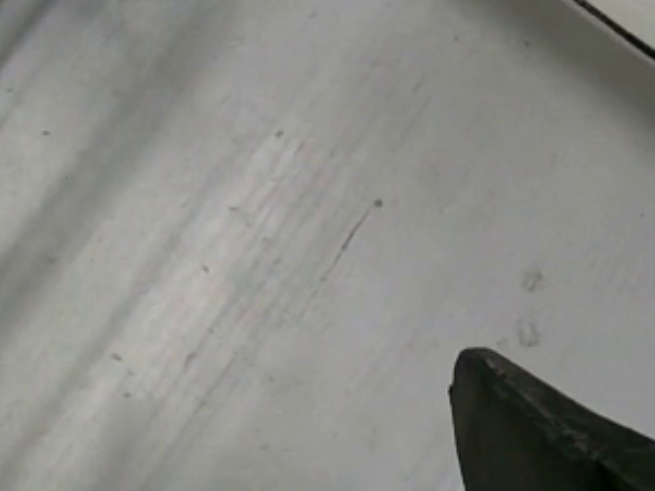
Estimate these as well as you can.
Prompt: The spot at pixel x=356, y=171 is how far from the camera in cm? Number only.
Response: 25.0

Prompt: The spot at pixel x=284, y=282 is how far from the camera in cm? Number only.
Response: 24.1

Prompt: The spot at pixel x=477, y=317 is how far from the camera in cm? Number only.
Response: 24.4

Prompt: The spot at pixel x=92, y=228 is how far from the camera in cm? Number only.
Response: 24.0

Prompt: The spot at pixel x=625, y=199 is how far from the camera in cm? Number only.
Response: 25.5

